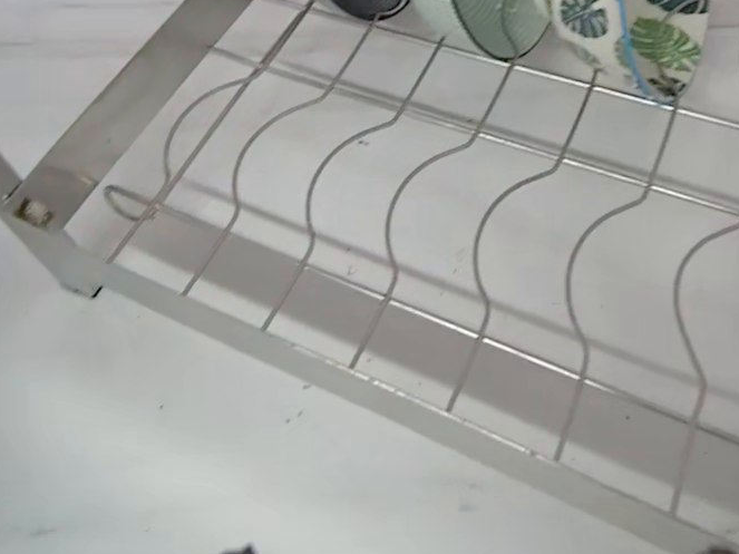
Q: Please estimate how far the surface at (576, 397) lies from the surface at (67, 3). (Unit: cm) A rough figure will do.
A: 39 centimeters
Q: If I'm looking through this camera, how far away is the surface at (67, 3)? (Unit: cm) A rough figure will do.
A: 49 centimeters
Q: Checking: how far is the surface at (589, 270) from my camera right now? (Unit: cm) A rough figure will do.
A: 32 centimeters
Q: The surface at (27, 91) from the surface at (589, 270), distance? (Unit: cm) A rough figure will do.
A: 33 centimeters
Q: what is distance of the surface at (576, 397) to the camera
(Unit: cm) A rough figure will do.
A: 29 centimeters
